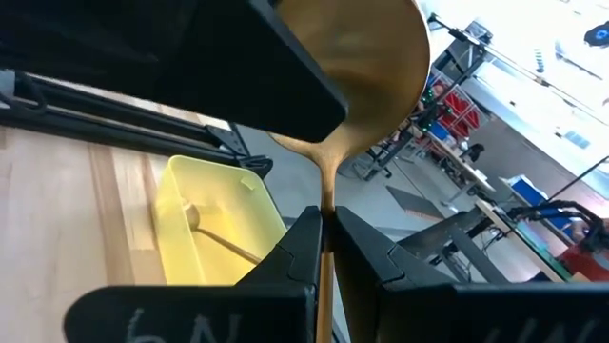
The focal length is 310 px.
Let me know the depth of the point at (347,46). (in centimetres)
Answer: Approximately 10.0 centimetres.
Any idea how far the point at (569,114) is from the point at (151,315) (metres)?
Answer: About 6.096 metres apart.
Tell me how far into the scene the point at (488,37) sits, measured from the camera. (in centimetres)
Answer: Maybe 502.9 centimetres.
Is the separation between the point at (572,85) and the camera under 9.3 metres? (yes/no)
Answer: yes
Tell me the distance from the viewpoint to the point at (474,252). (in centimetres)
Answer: I'd estimate 242.3 centimetres.
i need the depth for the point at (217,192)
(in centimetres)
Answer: 40.5 centimetres.
